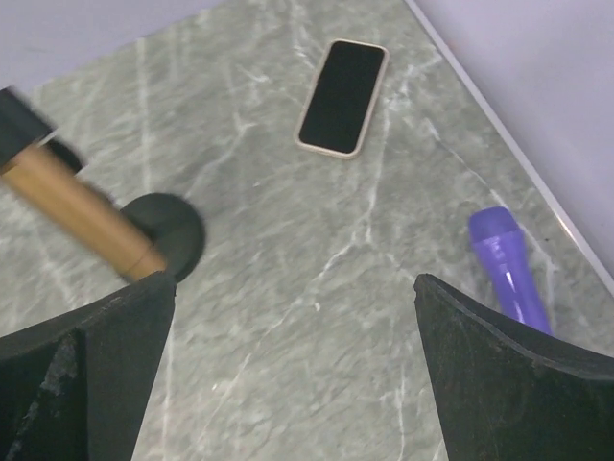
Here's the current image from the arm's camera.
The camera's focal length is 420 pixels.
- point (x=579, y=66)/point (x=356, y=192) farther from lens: Point (x=356, y=192)
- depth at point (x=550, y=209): 43.2 cm
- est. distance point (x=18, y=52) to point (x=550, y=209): 64.8 cm
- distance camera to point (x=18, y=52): 51.0 cm
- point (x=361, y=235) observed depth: 44.3 cm
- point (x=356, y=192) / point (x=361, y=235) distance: 5.0 cm
